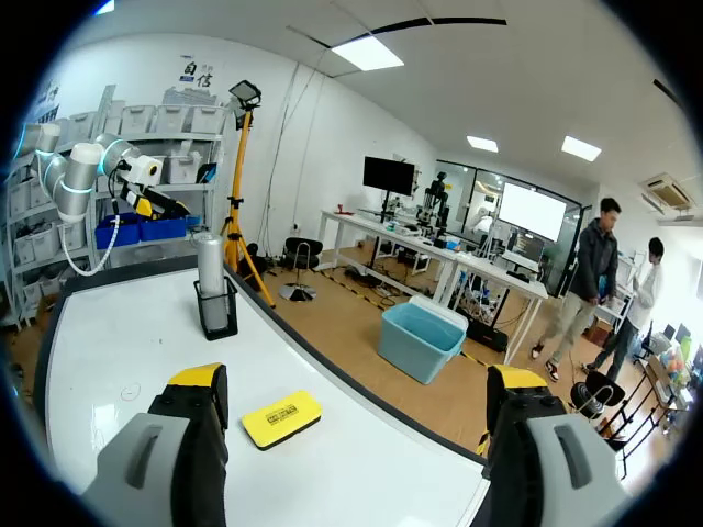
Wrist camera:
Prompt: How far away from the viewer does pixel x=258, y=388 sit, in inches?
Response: 12.1 in.

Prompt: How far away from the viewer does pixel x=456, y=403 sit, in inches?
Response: 48.0 in.

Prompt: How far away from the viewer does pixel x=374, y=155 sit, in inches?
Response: 143.8 in.

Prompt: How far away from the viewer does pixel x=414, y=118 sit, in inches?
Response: 140.4 in.

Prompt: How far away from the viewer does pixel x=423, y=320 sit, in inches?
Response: 65.4 in.

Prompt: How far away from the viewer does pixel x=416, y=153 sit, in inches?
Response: 180.8 in.

